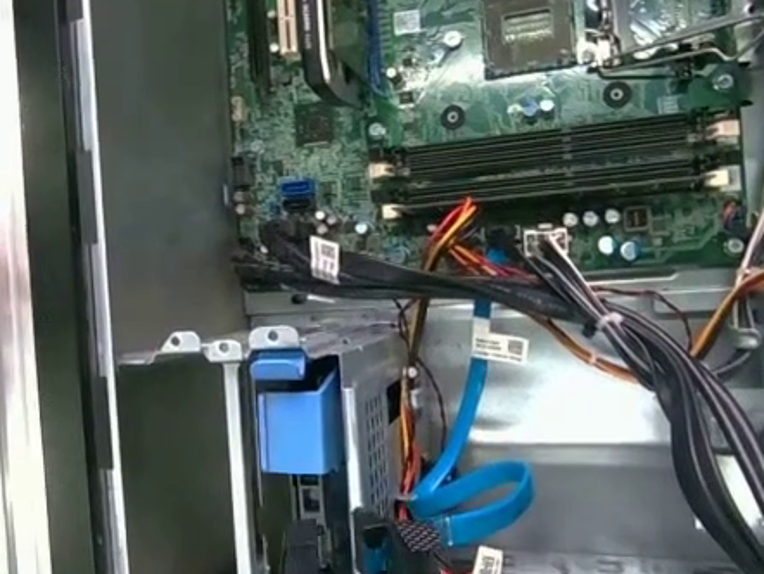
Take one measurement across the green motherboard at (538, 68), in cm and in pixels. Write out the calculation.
Real size ≈ 24.6 cm
Endpoints: (230, 68), (742, 68)
Apparent size = 742 − 230 = 512 px
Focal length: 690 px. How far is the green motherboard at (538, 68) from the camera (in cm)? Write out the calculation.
Distance = focal length × real size / apparent size = 690 × 24.6 / 512 = 33.2 cm
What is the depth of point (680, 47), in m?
0.293
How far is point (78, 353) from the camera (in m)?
0.226
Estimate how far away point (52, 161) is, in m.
0.228
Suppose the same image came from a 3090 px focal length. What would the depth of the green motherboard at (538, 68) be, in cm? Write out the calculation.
Distance = focal length × real size / apparent size = 3090 × 24.6 / 512 = 148.5 cm
